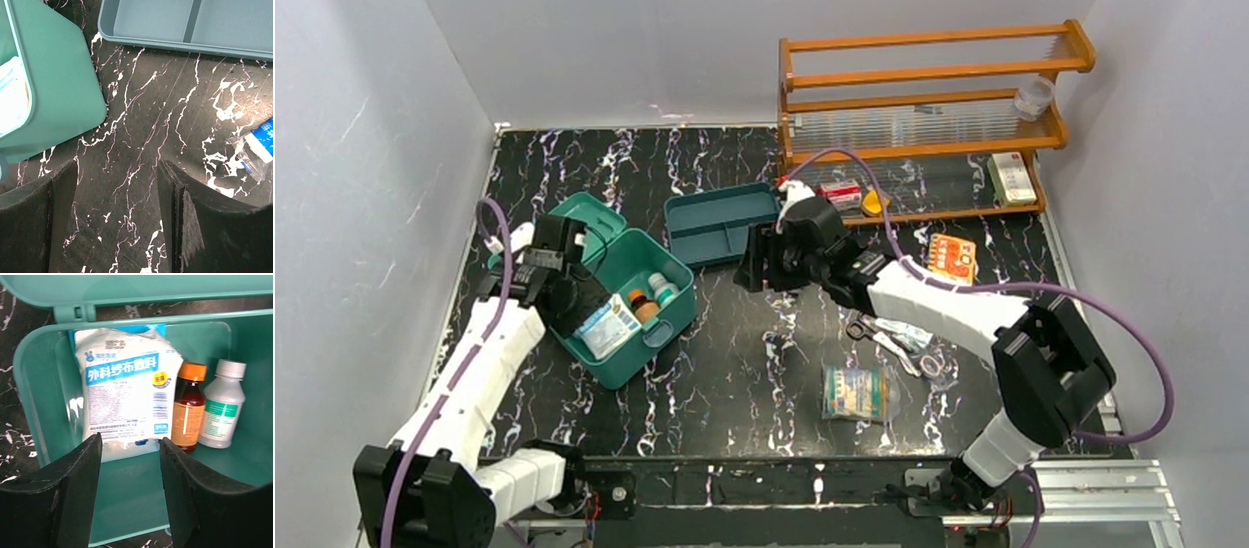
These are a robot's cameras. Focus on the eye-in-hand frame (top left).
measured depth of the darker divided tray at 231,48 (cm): 20.2
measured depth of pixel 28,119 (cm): 18.1
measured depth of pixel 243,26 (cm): 22.2
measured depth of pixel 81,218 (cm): 31.5
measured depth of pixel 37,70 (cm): 19.3
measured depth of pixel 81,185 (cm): 31.4
